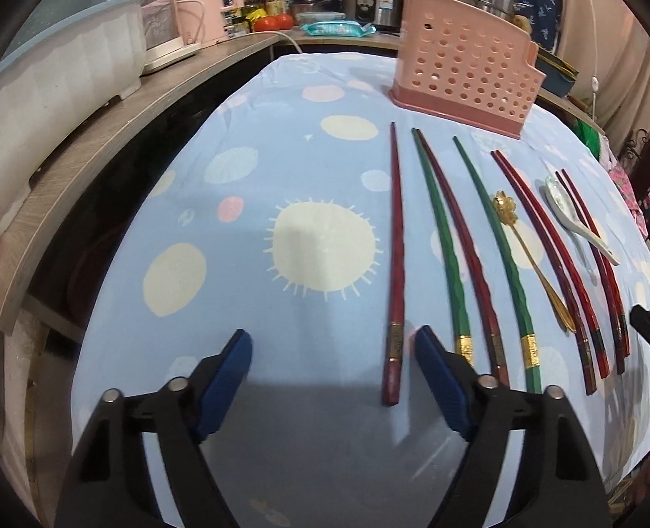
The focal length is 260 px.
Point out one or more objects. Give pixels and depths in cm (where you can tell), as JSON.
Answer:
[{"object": "gold band", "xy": [531, 350]}, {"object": "tablecloth", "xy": [204, 223], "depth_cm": 15.8}, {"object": "dark red chopstick", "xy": [396, 256], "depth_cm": 14.3}]

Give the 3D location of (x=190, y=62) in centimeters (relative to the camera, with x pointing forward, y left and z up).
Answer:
(32.4, 25.3, 37.3)

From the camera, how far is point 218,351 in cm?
11.6

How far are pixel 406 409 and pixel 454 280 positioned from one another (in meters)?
0.075

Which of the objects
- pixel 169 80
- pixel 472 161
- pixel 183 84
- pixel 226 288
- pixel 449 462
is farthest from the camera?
pixel 169 80

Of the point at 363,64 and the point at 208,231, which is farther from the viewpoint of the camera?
the point at 363,64

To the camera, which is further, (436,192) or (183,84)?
(183,84)

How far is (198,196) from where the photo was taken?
0.172 meters

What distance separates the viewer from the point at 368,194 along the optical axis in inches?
6.71

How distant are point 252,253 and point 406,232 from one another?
0.093 m

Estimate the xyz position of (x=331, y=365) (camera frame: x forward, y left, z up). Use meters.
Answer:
(0.114, -0.003, -0.047)

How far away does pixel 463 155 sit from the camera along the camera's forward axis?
0.202 metres

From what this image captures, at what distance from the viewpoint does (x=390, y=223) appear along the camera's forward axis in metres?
0.157

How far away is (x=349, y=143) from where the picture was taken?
0.668ft

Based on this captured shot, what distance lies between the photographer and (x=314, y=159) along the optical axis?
19.0cm

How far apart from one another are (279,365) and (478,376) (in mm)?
85

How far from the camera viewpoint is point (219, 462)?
0.086 metres

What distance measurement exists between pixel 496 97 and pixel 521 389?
29.8 cm
